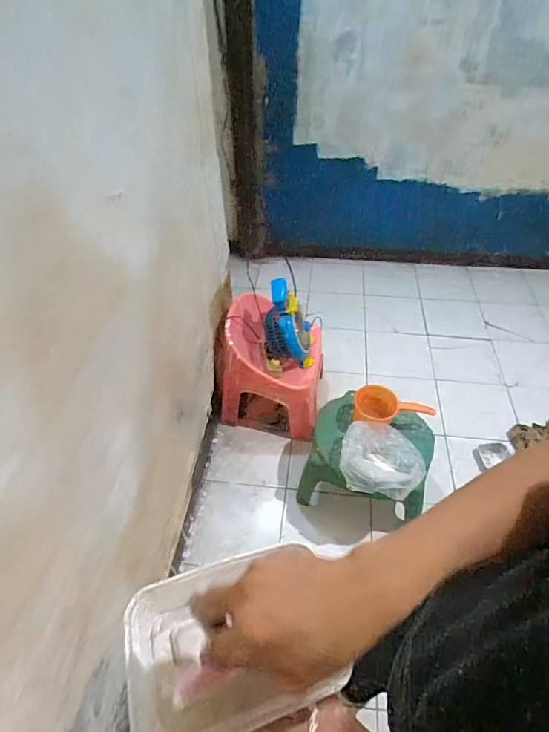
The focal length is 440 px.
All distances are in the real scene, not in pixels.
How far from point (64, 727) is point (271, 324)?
1071 mm

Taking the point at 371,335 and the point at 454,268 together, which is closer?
the point at 371,335

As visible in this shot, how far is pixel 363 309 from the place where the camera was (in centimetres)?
206.6

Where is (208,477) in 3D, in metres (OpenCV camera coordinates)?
(-0.224, 0.381, 1.492)

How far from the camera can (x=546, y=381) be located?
1.80 meters

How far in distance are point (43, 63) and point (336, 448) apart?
113.8 centimetres

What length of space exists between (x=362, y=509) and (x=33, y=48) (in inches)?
57.89

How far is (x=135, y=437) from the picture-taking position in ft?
3.69

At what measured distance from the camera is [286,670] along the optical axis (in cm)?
27.4

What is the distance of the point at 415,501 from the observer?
1.26 metres

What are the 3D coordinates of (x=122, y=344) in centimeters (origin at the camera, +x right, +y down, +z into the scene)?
(-39.2, -5.4, 112.3)

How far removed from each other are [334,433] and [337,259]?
3.982ft

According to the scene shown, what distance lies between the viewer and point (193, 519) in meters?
1.40

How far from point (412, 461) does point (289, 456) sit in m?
0.47

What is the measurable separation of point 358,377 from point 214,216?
2.919 ft

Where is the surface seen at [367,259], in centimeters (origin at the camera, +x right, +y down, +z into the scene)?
(51.2, -58.5, 240.0)

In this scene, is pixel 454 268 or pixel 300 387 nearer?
pixel 300 387

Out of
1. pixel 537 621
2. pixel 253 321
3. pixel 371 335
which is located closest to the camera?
pixel 537 621

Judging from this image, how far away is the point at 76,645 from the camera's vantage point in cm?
77.1

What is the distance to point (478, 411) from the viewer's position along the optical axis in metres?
1.82

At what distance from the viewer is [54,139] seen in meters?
0.98

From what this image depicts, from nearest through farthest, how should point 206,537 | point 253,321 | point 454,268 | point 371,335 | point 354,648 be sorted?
point 354,648 < point 206,537 < point 253,321 < point 371,335 < point 454,268

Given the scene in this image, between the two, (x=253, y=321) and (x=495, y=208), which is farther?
(x=495, y=208)
